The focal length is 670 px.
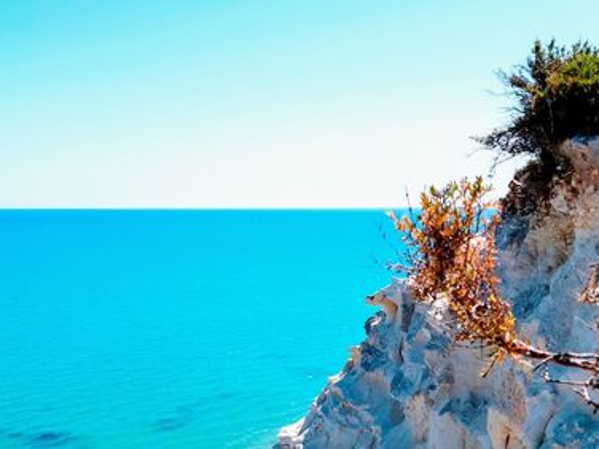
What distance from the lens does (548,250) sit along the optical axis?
13996mm

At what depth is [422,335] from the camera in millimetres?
15024

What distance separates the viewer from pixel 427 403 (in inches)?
550

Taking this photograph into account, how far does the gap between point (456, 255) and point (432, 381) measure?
22.5ft

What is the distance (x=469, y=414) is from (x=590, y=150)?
18.0ft

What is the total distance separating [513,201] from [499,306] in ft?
30.6

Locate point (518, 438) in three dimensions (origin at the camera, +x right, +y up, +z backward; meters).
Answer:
(3.66, -3.59, -11.35)

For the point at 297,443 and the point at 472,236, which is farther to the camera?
the point at 297,443

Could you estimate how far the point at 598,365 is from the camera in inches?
222

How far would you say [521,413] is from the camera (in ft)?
37.8

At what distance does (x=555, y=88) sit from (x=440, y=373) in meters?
6.09

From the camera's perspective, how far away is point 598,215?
12.6 meters

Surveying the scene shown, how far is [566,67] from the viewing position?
1333 cm

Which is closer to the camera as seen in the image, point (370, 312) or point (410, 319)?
point (410, 319)

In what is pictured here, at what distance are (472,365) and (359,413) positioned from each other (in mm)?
4440

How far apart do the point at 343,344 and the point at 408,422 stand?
34164 mm

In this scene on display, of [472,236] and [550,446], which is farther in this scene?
[550,446]

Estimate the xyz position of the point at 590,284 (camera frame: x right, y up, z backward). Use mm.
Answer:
(3103, -639, -7282)

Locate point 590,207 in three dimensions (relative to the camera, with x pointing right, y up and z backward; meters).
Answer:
(5.41, 0.31, -12.69)

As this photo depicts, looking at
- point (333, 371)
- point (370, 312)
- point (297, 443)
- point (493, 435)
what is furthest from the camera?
point (370, 312)

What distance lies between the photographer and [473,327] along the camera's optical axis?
643cm

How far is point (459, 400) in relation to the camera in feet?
43.3

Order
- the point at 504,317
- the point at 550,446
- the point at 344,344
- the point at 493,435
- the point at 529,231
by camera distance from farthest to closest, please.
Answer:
the point at 344,344 → the point at 529,231 → the point at 493,435 → the point at 550,446 → the point at 504,317
